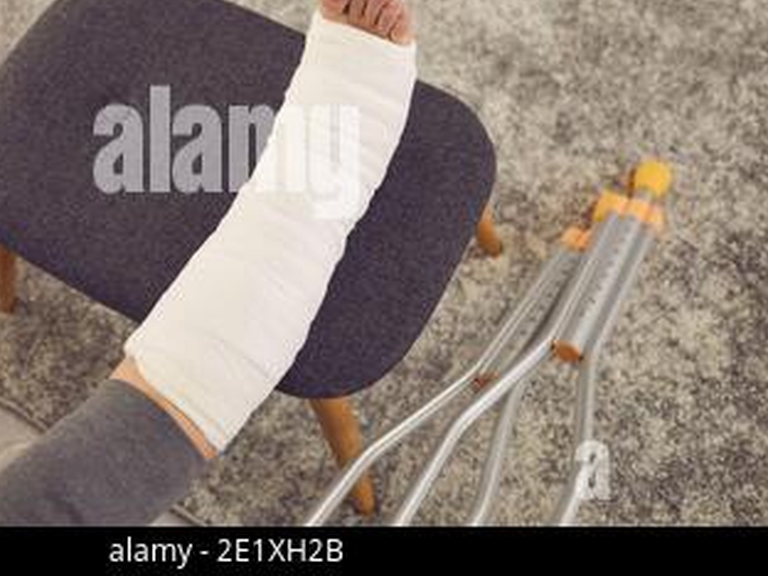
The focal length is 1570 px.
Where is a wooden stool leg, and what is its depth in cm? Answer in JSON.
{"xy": [345, 446], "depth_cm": 148.9}
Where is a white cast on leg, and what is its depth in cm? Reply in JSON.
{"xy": [274, 240], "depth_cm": 129.8}
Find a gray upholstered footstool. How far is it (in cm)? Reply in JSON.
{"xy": [166, 227], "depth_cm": 140.2}
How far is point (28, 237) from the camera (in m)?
1.41
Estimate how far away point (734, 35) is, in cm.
176.9
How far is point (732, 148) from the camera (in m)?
1.71
